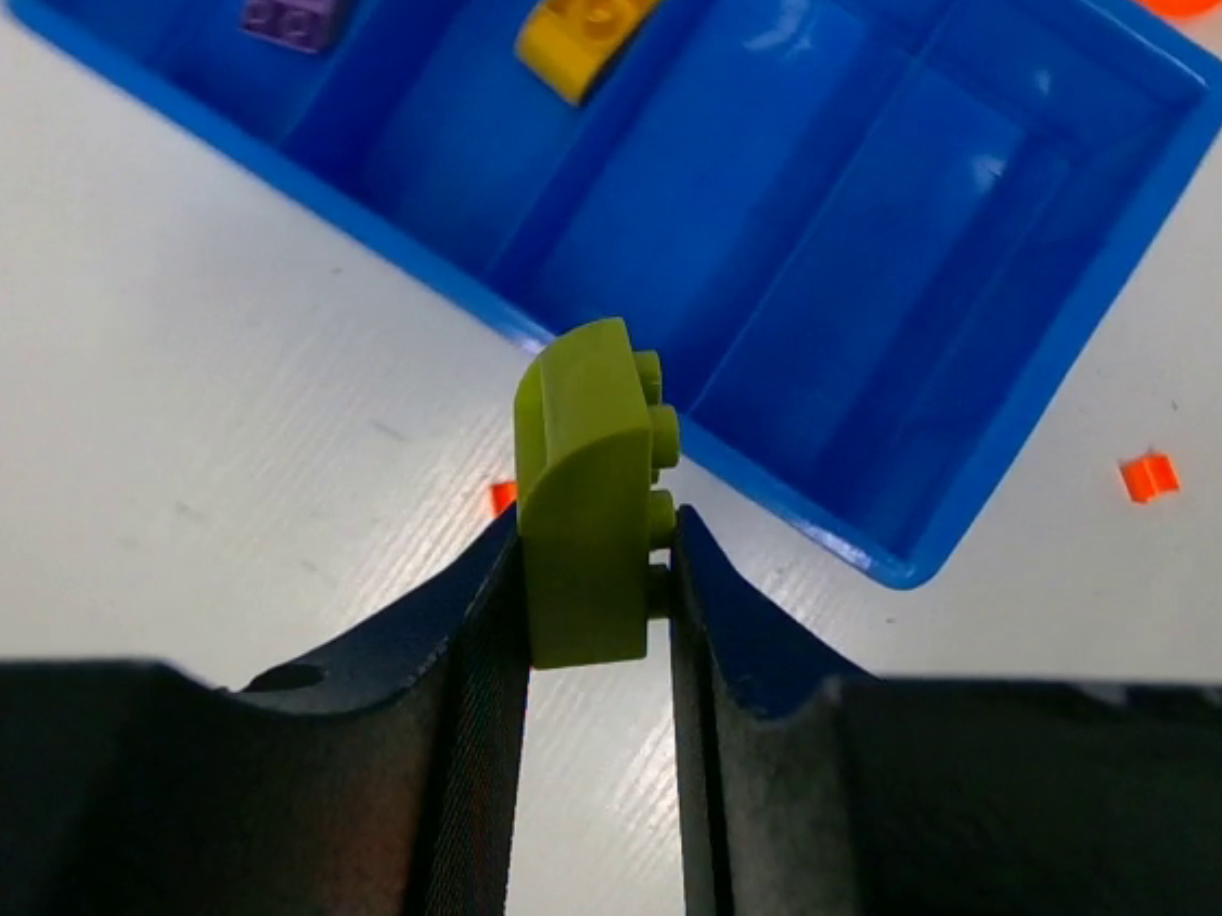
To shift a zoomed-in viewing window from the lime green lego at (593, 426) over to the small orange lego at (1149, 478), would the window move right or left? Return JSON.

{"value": "right"}

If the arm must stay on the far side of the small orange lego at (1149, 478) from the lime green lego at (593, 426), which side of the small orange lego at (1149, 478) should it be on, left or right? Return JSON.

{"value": "right"}

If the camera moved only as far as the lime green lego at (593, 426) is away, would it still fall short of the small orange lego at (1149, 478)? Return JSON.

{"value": "yes"}

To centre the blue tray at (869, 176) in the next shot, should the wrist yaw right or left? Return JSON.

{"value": "right"}

